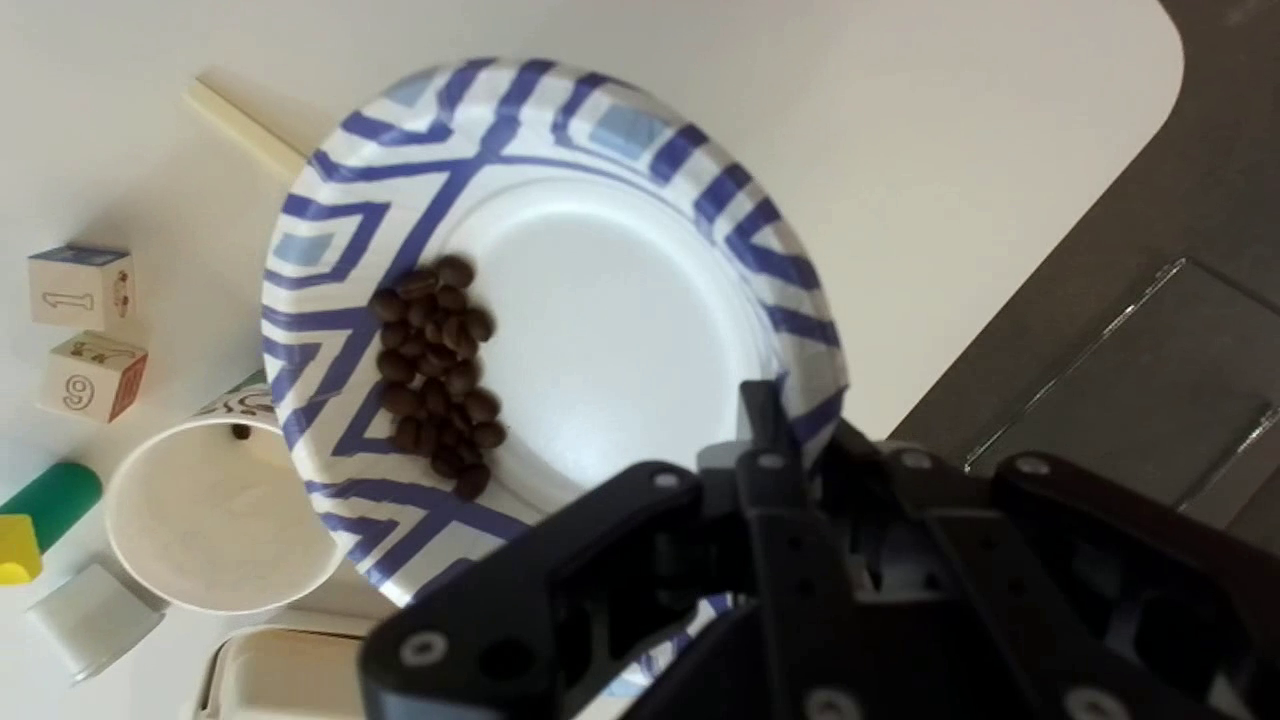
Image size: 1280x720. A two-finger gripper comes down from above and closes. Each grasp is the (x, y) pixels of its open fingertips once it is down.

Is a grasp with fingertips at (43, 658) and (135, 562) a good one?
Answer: Yes

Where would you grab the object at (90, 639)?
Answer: [[19, 580], [166, 647]]

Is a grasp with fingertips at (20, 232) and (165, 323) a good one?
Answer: Yes

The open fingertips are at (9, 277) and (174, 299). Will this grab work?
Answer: Yes

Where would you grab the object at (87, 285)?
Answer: [[11, 261], [171, 298]]

